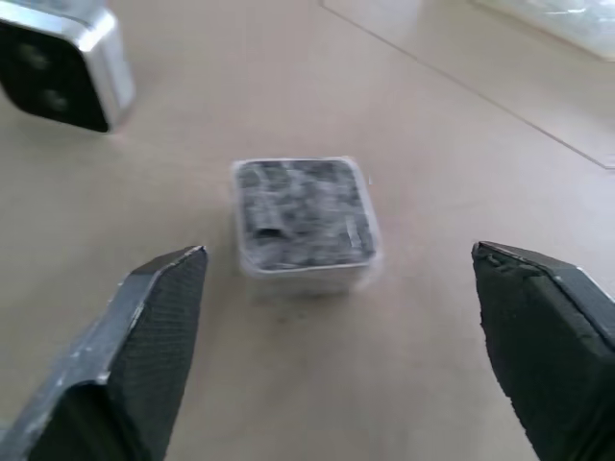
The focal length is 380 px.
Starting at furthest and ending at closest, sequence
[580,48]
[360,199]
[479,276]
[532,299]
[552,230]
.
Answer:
[580,48] → [552,230] → [360,199] → [479,276] → [532,299]

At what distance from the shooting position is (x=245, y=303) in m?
0.123

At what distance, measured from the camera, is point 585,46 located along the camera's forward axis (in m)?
0.237

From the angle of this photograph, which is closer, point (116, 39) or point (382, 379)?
point (382, 379)

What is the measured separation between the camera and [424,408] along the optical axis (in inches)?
4.02

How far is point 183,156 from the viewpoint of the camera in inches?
6.10

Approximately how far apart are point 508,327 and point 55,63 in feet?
0.526

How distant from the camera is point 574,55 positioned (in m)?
0.244

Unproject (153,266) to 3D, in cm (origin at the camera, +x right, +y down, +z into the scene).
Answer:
(-3.0, 0.8, 7.7)

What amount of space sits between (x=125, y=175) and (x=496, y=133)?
0.592 feet

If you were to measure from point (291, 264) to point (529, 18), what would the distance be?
0.235m

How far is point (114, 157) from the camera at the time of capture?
149 mm

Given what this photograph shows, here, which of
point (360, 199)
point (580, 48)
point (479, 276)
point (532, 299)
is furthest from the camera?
point (580, 48)

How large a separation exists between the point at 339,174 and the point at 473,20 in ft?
0.605

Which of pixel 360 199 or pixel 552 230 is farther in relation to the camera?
pixel 552 230

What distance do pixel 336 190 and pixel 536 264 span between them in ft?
0.222

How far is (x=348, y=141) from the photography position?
0.175m

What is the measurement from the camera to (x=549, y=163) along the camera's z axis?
0.628 feet

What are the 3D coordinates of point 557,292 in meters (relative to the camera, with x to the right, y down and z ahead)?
(0.046, 0.012, 0.068)

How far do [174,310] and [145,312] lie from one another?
13 millimetres

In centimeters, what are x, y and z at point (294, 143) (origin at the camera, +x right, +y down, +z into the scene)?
(-0.4, -3.7, 16.9)

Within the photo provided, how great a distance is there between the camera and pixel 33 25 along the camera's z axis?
12.4cm

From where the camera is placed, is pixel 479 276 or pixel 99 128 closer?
pixel 479 276
